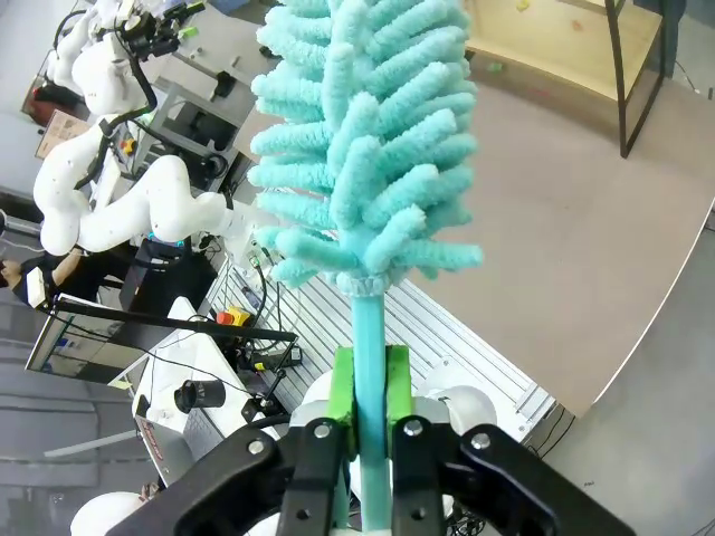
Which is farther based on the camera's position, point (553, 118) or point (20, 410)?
point (20, 410)

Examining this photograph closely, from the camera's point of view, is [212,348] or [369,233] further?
[212,348]

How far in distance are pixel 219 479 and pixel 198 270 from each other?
8.572 feet

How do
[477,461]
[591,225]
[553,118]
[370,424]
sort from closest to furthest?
1. [477,461]
2. [370,424]
3. [591,225]
4. [553,118]

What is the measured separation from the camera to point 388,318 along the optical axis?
3.030ft

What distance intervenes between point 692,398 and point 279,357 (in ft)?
4.487

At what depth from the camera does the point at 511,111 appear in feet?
2.226

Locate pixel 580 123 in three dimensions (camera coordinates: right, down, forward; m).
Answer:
(0.390, -0.267, 0.594)

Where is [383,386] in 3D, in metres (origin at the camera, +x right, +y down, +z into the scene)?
(0.008, 0.034, 0.120)

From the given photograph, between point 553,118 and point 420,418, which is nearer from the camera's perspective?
point 420,418

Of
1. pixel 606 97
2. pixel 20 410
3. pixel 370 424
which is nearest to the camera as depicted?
pixel 370 424

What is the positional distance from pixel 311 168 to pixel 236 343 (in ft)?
3.761

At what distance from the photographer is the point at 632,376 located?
1.143 metres

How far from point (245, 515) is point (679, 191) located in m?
0.689

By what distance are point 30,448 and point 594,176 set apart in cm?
364.6

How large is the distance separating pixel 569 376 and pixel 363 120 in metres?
0.592

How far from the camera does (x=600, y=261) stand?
548mm

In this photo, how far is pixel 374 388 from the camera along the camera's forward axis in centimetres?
11.9

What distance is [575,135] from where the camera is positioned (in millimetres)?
598

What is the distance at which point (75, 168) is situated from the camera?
0.789 meters

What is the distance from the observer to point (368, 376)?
11.8cm

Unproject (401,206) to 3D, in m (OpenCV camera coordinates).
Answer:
(0.011, -0.018, 0.100)

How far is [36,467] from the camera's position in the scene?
2.117m
